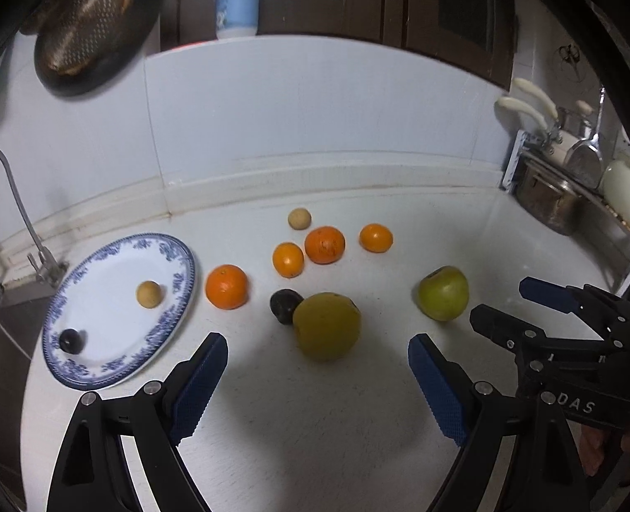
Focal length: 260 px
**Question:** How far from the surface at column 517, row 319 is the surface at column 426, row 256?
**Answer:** approx. 18.7 centimeters

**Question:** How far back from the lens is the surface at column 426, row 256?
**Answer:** approx. 28.4 centimeters

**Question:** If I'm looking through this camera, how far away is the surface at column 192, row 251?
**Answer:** approx. 27.8 centimeters

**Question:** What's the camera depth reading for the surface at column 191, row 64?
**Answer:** approx. 23.0 centimeters

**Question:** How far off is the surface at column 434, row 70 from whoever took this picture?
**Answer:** approx. 30.7 centimeters

